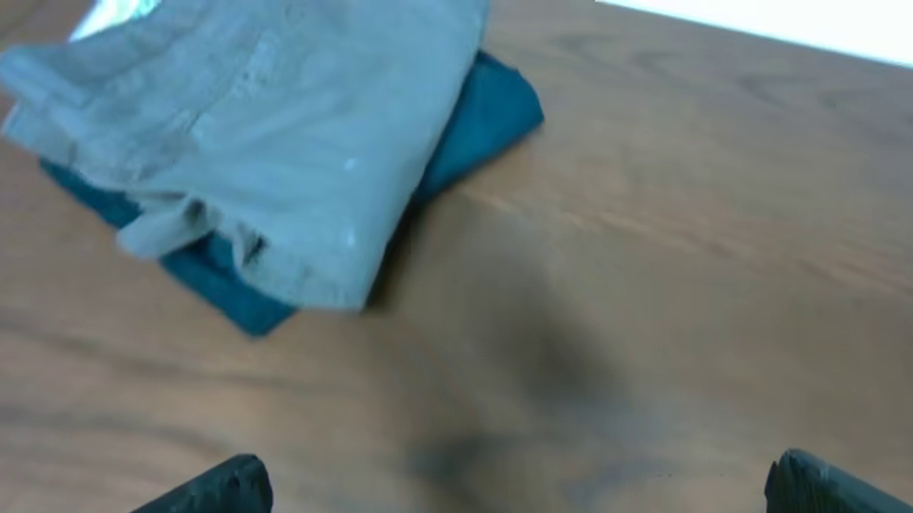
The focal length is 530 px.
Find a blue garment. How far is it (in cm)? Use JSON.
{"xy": [496, 116], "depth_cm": 43.4}
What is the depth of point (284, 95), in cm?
34.7
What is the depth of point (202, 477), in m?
0.079
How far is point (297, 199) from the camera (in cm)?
30.4
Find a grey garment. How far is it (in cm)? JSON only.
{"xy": [207, 106], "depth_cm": 35.4}
